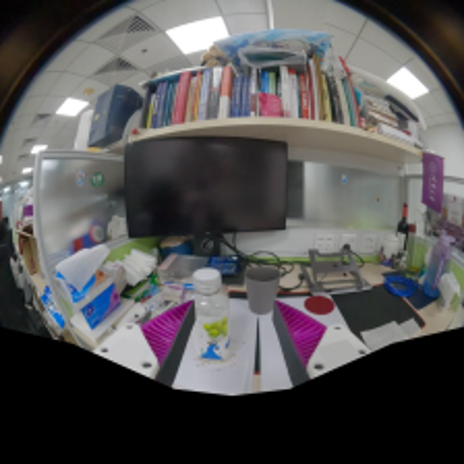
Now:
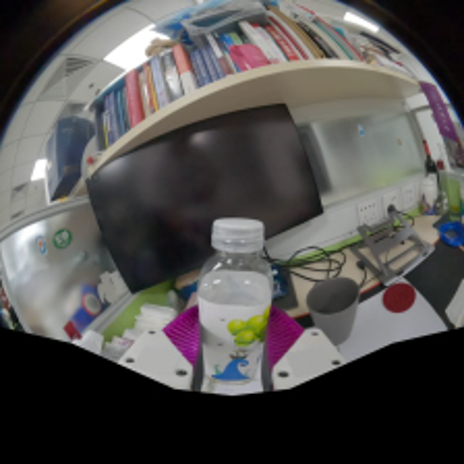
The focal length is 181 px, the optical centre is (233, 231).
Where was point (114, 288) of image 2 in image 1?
[118, 229]
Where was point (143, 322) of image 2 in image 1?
[131, 260]
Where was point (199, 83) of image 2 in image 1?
[231, 109]
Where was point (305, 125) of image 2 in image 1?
[298, 162]
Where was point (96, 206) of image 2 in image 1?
[127, 166]
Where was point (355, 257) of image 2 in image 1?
[299, 271]
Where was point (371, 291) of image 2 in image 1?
[299, 293]
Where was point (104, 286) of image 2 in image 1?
[112, 225]
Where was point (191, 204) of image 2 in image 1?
[195, 190]
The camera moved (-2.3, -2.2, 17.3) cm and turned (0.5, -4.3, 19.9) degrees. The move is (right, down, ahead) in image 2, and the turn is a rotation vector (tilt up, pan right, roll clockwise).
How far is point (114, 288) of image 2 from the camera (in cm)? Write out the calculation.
Same point in image 1: (118, 229)
Lens distortion: too large to triangulate
Depth: about 36.4 cm
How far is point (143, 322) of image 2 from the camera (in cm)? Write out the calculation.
Same point in image 1: (131, 260)
Lens distortion: too large to triangulate
Depth: about 36.4 cm
